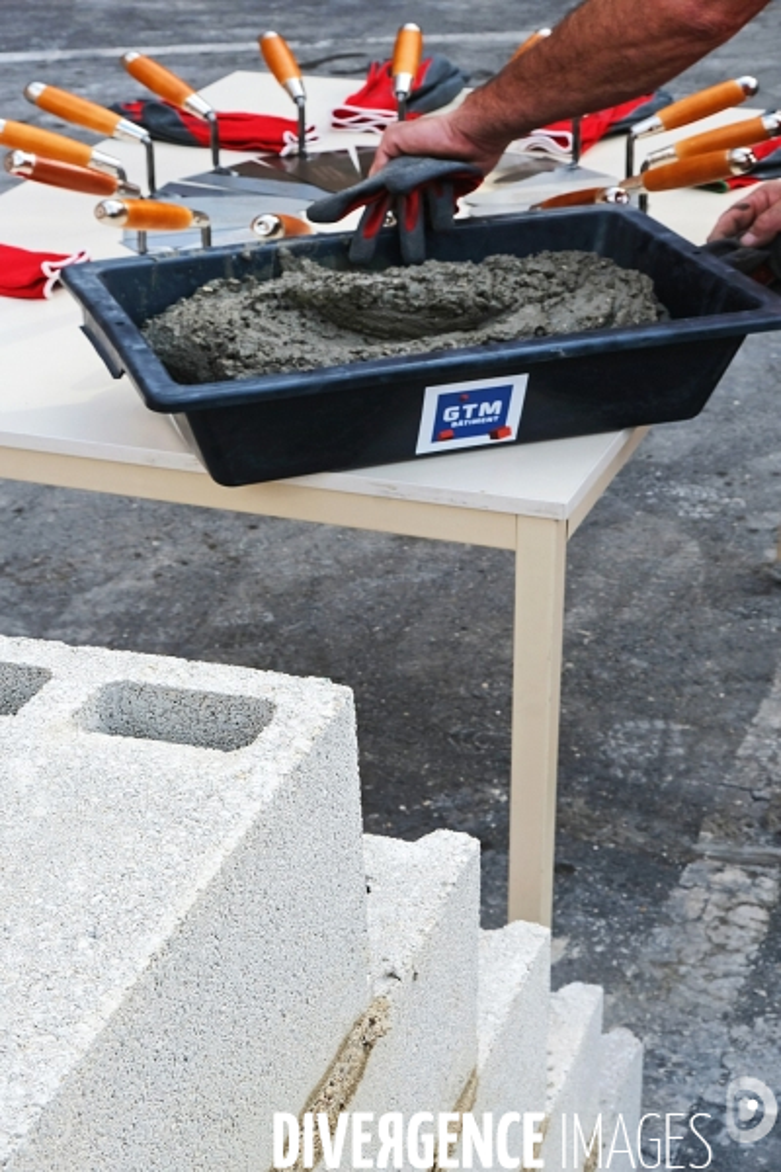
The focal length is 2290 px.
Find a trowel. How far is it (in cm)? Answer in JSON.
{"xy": [660, 178], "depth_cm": 244.2}
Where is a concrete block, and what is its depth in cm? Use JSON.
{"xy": [422, 971], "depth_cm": 171.7}
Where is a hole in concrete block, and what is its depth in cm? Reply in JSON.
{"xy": [176, 715], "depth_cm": 156.2}
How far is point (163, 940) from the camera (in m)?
1.396
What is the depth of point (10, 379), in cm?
229.6
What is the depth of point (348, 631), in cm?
312.5
